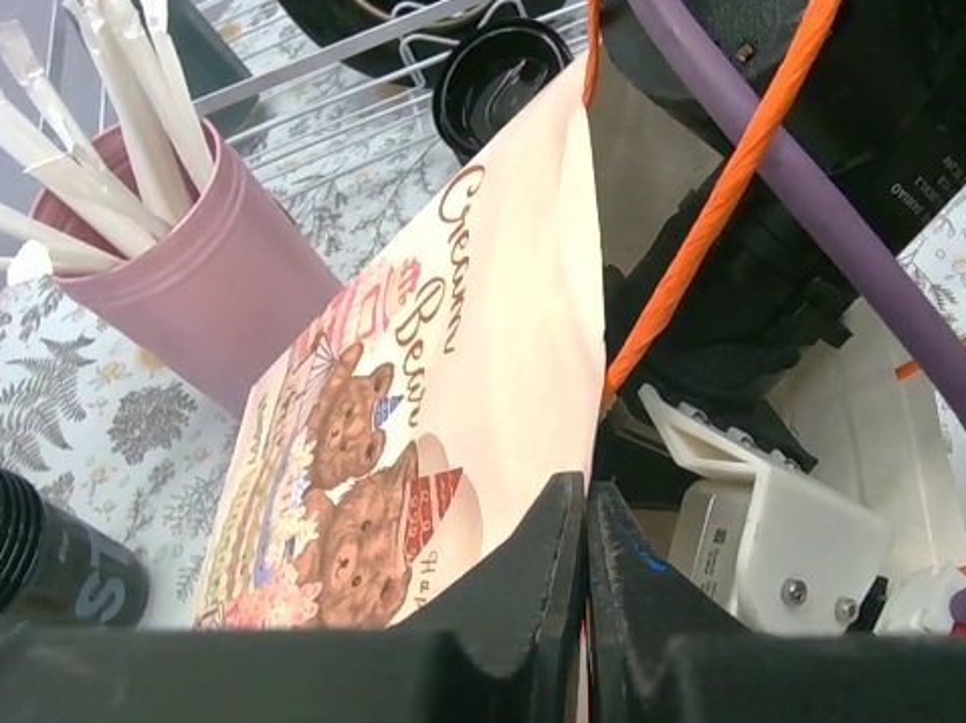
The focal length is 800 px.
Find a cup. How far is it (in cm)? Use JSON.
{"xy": [219, 297], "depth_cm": 38.6}
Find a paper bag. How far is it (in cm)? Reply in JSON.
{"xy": [403, 435], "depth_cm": 23.2}
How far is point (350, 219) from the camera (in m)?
0.554
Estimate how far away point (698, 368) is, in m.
0.224
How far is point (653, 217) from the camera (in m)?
0.243
